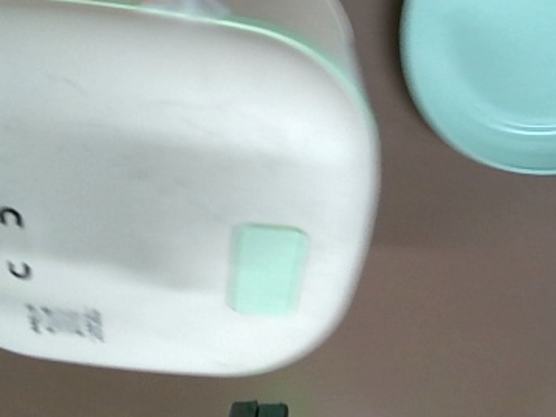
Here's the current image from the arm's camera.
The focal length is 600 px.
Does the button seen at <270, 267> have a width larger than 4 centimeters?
No
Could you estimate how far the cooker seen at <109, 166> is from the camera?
Around 20 centimeters
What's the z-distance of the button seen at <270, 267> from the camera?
Around 23 centimeters
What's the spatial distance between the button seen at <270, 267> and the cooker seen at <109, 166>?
Around 7 centimeters
